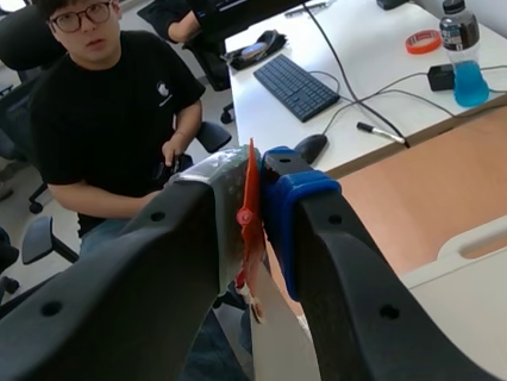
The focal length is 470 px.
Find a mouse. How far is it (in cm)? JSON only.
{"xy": [311, 145], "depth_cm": 102.3}
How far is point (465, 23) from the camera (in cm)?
85.1
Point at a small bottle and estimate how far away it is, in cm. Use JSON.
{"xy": [458, 26], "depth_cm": 85.5}
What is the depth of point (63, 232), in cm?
252.0
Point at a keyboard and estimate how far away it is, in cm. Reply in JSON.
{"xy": [289, 82], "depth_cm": 130.6}
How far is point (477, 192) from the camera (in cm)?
79.1
